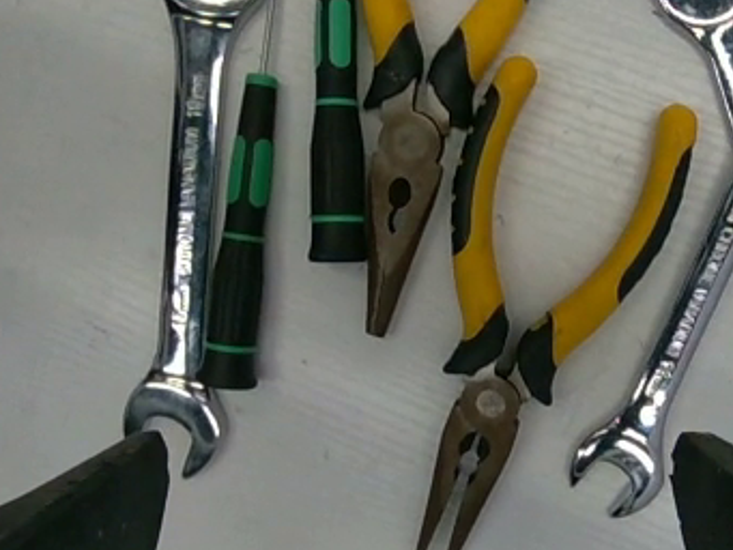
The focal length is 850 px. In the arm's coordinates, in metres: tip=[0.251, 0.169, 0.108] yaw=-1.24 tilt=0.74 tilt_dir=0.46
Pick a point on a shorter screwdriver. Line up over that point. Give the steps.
Shorter screwdriver: at (239, 265)
Where the gripper would land: (459, 359)
Error right in the image ≈ -0.068 m
Error up in the image ≈ 0.030 m
Image right, in the arm's axes = (cos(yaw), sin(yaw)) = (cos(-1.24), sin(-1.24)) = (0.325, -0.946)
Image up, in the arm's axes = (-sin(yaw), cos(yaw)) = (0.946, 0.325)
Move = error right × image right + error up × image up = -0.068 × (0.325, -0.946) + 0.030 × (0.946, 0.325) = (0.006, 0.074) m
Target = tip + move = (0.251, 0.169) + (0.006, 0.074) = (0.257, 0.243) m
Length of the move = √(0.006² + 0.074²) = 0.074 m
Lined up before the move (within 0.02 m)? 0.074 ≥ 0.02, so no
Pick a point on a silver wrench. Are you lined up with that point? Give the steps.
Silver wrench: at (633, 443)
Where the gripper would land: (459, 359)
Error right in the image ≈ 0.054 m
Error up in the image ≈ -0.027 m
Image right, in the arm's axes = (cos(yaw), sin(yaw)) = (cos(-1.24), sin(-1.24)) = (0.325, -0.946)
Image up, in the arm's axes = (-sin(yaw), cos(yaw)) = (0.946, 0.325)
Move = error right × image right + error up × image up = 0.054 × (0.325, -0.946) + (-0.027) × (0.946, 0.325) = (-0.008, -0.060) m
Target = tip + move = (0.251, 0.169) + (-0.008, -0.060) = (0.243, 0.109) m
Length of the move = √((-0.008)² + (-0.060)²) = 0.061 m
Lined up (within 0.02 m)? 0.061 ≥ 0.02, so no
